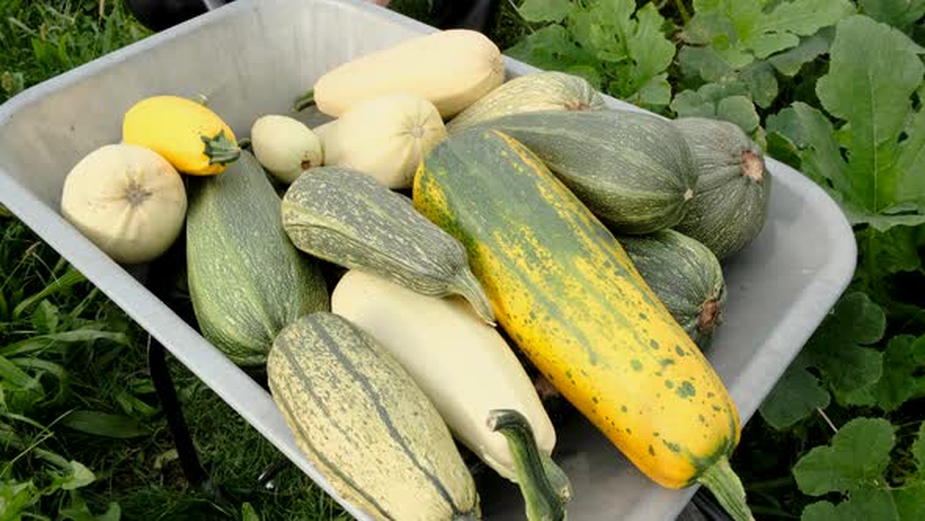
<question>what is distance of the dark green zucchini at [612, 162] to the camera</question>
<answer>Maybe 135.6 cm.</answer>
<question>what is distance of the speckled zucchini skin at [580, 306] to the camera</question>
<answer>Maybe 123.1 cm.</answer>
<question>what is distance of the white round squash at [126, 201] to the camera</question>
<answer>Maybe 139.2 cm.</answer>
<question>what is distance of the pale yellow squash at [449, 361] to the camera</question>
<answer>Maybe 123.5 cm.</answer>
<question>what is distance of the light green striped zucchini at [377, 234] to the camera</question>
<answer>Maybe 127.0 cm.</answer>
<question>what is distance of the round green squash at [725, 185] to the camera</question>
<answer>Maybe 143.0 cm.</answer>
